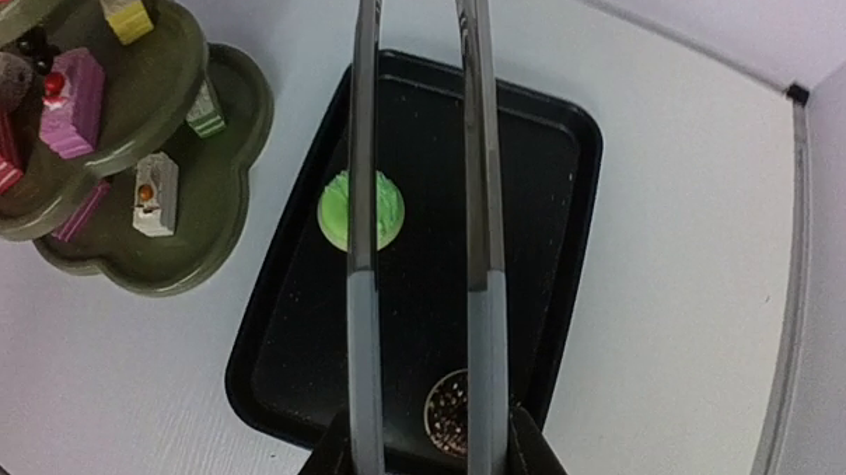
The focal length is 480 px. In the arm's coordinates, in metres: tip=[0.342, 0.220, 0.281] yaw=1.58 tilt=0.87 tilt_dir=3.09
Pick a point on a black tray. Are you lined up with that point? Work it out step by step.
Black tray: pixel (287, 383)
Spot straight below the gripper: (404, 398)
Offset right in the image ≈ -0.093 m
Offset up in the image ≈ 0.009 m
Image right, in the arm's axes = (cos(yaw), sin(yaw)) = (cos(1.58), sin(1.58)) = (-0.009, 1.000)
Image up, in the arm's axes = (-sin(yaw), cos(yaw)) = (-1.000, -0.009)
Move = offset right × image right + offset up × image up = -0.093 × (-0.009, 1.000) + 0.009 × (-1.000, -0.009) = (-0.008, -0.093) m
New position = tip + move = (0.342, 0.220) + (-0.008, -0.093) = (0.334, 0.127) m
Length of the move = √((-0.008)² + (-0.093)²) = 0.093 m
Lined up (within 0.02 m)? 0.093 ≥ 0.02, so no
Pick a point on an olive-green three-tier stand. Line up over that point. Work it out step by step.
Olive-green three-tier stand: pixel (154, 74)
Spot straight below the gripper: (404, 398)
Offset right in the image ≈ -0.176 m
Offset up in the image ≈ 0.195 m
Image right, in the arm's axes = (cos(yaw), sin(yaw)) = (cos(1.58), sin(1.58)) = (-0.009, 1.000)
Image up, in the arm's axes = (-sin(yaw), cos(yaw)) = (-1.000, -0.009)
Move = offset right × image right + offset up × image up = -0.176 × (-0.009, 1.000) + 0.195 × (-1.000, -0.009) = (-0.193, -0.178) m
New position = tip + move = (0.342, 0.220) + (-0.193, -0.178) = (0.149, 0.042) m
Length of the move = √((-0.193)² + (-0.178)²) = 0.263 m
Lined up before the move (within 0.02 m)? 0.263 ≥ 0.02, so no
